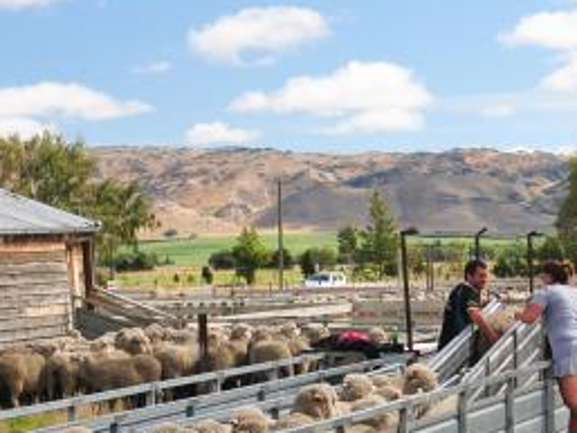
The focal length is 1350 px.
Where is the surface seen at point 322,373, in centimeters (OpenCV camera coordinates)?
(32, 152, 1305)

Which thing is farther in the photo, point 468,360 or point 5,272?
point 5,272

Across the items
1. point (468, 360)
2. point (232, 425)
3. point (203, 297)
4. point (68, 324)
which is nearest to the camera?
point (232, 425)

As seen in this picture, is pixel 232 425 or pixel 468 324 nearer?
pixel 232 425

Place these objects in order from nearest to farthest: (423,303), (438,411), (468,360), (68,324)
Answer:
1. (438,411)
2. (468,360)
3. (68,324)
4. (423,303)

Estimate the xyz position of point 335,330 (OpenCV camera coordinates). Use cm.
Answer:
(80, 194, 2289)

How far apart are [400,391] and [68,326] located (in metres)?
16.0

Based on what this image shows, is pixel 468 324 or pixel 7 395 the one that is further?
pixel 7 395

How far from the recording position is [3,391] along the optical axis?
21.5 metres

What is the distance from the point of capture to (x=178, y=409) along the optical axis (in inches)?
448

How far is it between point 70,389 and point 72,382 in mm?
121

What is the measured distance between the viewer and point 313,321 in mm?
29830

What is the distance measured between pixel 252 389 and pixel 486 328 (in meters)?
2.55

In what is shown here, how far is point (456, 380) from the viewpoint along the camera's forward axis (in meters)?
13.2

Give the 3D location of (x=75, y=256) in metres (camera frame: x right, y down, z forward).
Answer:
(-4.64, 0.88, 29.18)

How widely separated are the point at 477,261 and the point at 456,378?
4.02 feet

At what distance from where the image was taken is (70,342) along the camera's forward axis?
76.7 feet

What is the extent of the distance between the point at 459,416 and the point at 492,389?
183cm

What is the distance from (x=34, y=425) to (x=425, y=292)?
94.1ft

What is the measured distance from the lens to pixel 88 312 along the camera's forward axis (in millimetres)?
27790

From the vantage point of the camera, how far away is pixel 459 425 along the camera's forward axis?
1121 centimetres

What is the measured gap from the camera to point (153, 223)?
7687 cm

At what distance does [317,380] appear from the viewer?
13.5 meters
